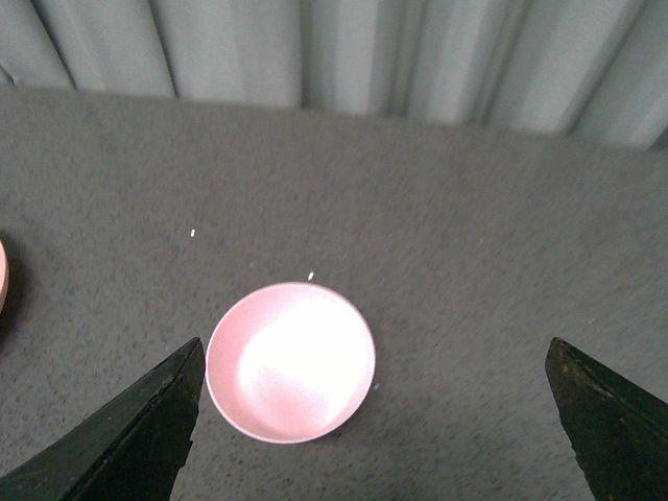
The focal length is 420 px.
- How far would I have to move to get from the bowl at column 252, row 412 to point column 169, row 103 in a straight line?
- That's roughly 44.3 centimetres.
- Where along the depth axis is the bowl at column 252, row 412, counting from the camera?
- Roughly 31.0 centimetres.
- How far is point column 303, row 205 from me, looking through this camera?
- Roughly 45.1 centimetres.
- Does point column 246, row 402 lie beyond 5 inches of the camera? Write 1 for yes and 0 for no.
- 1
